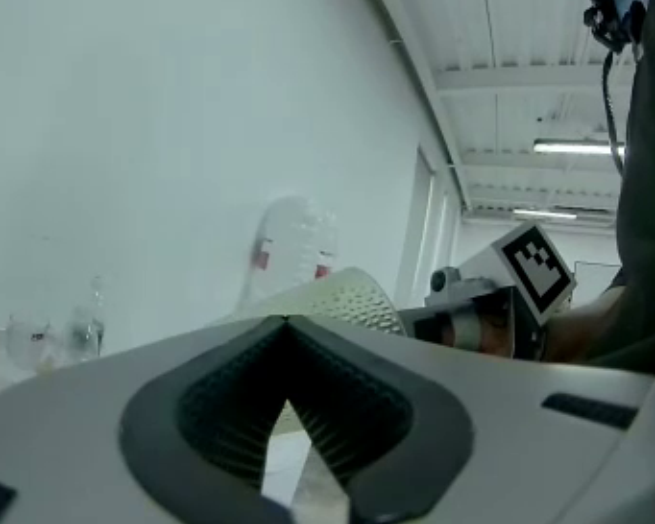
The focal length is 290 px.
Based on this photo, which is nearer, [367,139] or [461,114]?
[367,139]

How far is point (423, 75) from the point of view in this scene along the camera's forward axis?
6.925 ft

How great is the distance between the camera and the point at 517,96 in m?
2.391

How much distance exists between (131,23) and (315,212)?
0.796m

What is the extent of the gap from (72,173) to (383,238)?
1.995 meters

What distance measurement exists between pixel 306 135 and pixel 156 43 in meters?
0.728

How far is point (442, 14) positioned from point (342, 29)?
104.1cm

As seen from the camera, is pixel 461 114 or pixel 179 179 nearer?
pixel 179 179

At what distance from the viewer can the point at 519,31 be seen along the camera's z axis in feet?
5.206

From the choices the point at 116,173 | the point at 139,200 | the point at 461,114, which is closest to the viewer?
the point at 116,173

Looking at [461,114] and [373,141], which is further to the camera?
[461,114]

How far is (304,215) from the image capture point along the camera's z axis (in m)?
0.957

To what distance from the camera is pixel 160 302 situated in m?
0.753

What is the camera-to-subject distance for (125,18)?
427 mm

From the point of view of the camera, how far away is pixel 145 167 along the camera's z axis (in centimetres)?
61.1

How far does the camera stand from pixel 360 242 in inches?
72.66

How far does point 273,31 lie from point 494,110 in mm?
2900

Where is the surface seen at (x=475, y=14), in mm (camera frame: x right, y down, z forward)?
(1174, -1696, 1531)

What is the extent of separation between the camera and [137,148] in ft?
1.900

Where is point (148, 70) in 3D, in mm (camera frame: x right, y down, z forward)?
(-448, -466, 531)

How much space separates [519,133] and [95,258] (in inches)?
163.56

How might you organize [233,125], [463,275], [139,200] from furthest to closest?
[233,125] > [139,200] > [463,275]

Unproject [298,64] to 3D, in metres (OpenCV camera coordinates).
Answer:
(-0.101, -0.810, 1.006)
